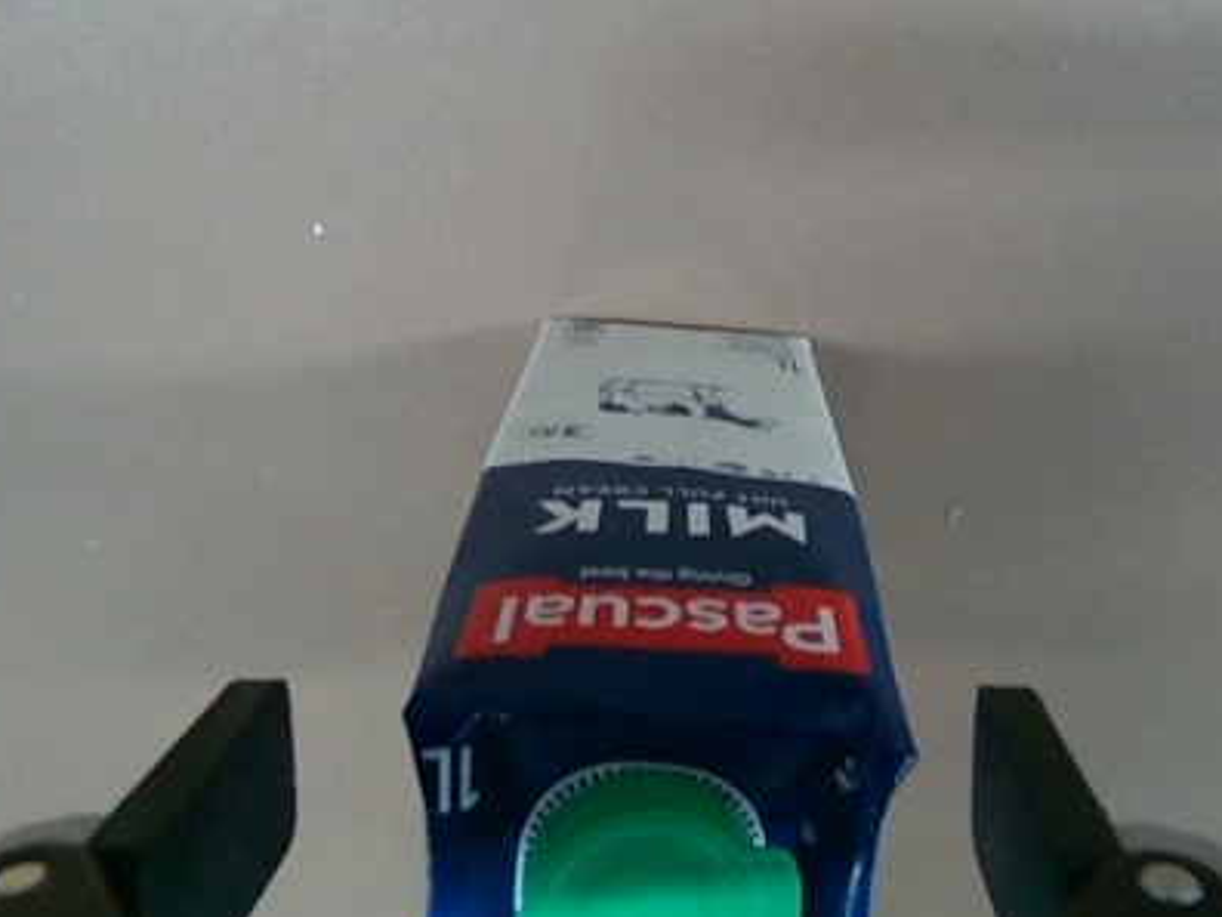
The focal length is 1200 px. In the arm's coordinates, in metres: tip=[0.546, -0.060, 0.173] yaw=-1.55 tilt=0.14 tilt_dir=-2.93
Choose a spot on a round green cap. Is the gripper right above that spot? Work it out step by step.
Round green cap: pixel (658, 912)
Going straight down, the gripper lands at: (632, 758)
Offset right in the image: about 0.004 m
Offset up in the image: about -0.009 m
Image right, in the arm's axes = (cos(yaw), sin(yaw)) = (cos(-1.55), sin(-1.55)) = (0.021, -1.000)
Image up, in the arm's axes = (-sin(yaw), cos(yaw)) = (1.000, 0.021)
Move = offset right * image right + offset up * image up = 0.004 * (0.021, -1.000) + (-0.009) * (1.000, 0.021) = (-0.009, -0.004) m
Target = tip + move = (0.546, -0.060) + (-0.009, -0.004) = (0.537, -0.064) m
Length of the move = sqrt((-0.009)^2 + (-0.004)^2) = 0.010 m
Lined up (within 0.02 m)? 0.010 < 0.02, so yes
